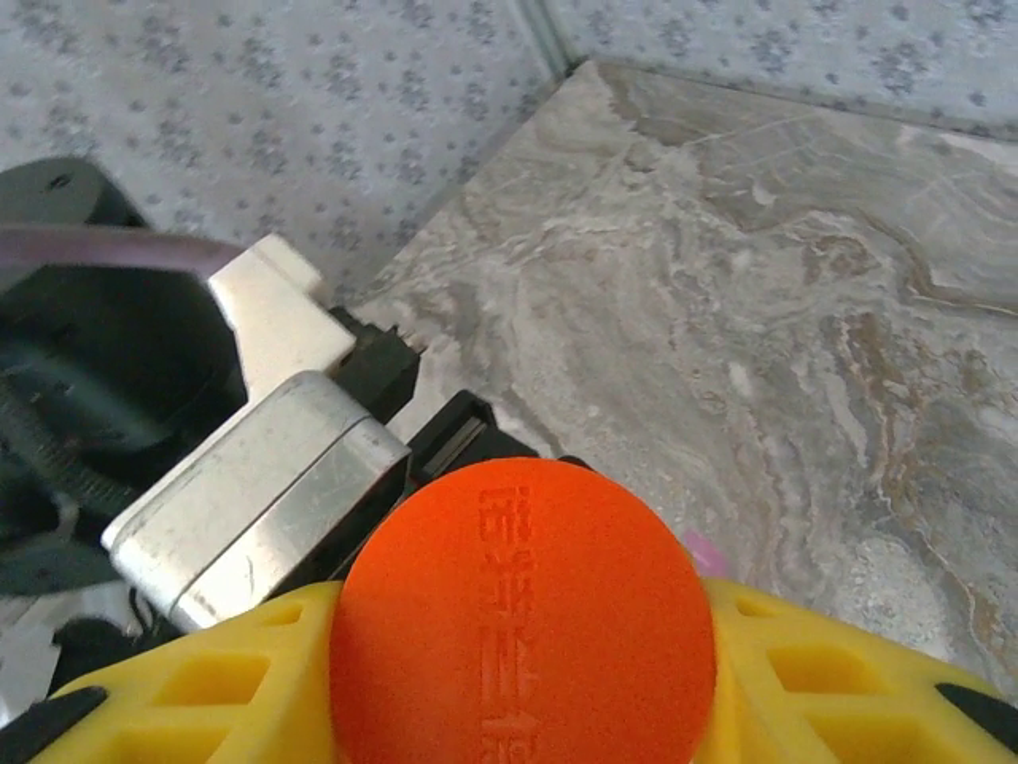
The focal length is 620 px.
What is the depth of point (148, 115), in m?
0.587
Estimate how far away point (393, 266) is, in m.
0.727
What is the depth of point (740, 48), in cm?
58.6
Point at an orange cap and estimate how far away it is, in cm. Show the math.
Pixel: (520, 621)
Edges: (338, 611), (708, 611)
Size in pixels = 708 - 338 = 370 px
Physical size ≈ 4.6 cm
Distance = focal length × physical size / size in pixels = 620 × 4.6 / 370 = 7.7 cm
